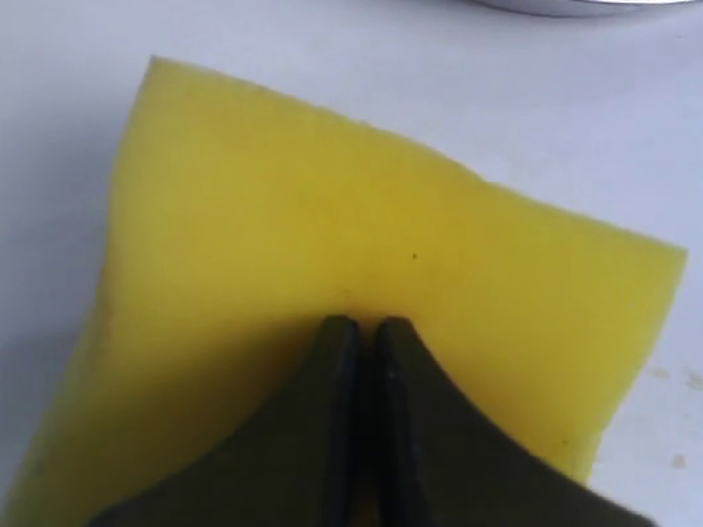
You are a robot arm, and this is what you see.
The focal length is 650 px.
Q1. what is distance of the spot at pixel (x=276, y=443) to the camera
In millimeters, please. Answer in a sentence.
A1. Seen from the camera, the spot at pixel (x=276, y=443) lies at a depth of 76 millimeters.

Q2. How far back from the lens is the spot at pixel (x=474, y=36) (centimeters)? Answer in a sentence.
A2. The camera is separated from the spot at pixel (x=474, y=36) by 20.5 centimeters.

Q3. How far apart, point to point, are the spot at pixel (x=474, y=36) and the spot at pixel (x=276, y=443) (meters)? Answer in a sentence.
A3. The real-world distance between the spot at pixel (x=474, y=36) and the spot at pixel (x=276, y=443) is approximately 0.166 meters.

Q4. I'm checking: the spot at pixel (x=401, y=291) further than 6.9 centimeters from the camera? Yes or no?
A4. yes

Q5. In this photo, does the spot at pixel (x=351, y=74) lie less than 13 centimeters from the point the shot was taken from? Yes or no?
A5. no

